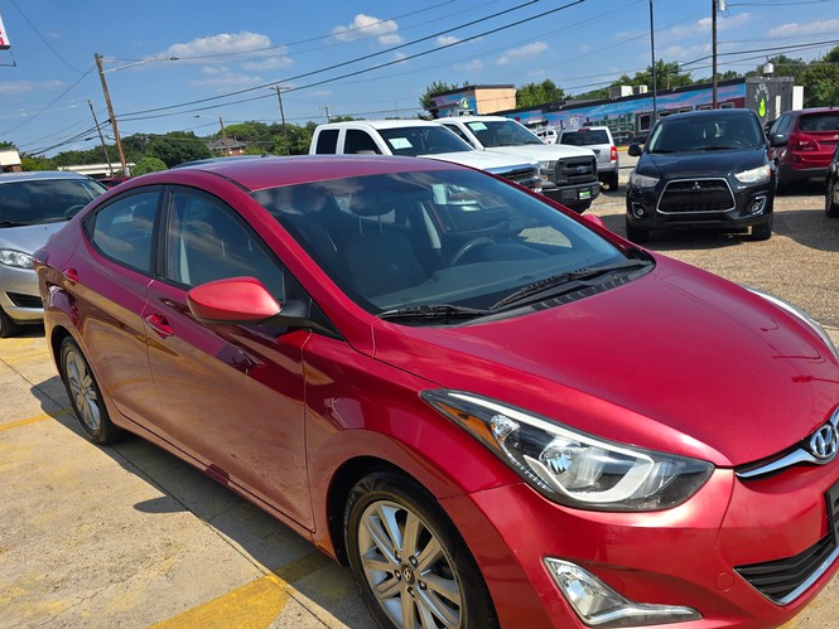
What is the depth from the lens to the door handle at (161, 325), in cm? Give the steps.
Edge pixels: (148, 314), (172, 336)
True size across the line of sight ≈ 12.6 cm
Size in pixels = √((172 − 148)² + (336 − 314)²) = 33 px
Focal length ≈ 670 px
Distance from the camera = focal length × true size / size in pixels = 670 × 12.6 / 33 = 255.8 cm
